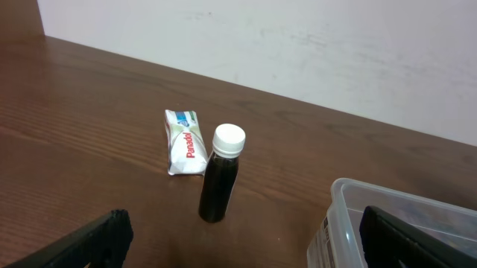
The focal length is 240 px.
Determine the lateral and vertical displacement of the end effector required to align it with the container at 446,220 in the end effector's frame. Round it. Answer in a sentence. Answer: The sideways and vertical offset from the gripper's axis to the container at 446,220 is 8 inches to the right and 4 inches down.
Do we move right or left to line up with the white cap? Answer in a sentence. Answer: To line up with the white cap, the gripper must shift left.
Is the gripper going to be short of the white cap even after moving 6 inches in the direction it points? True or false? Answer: False
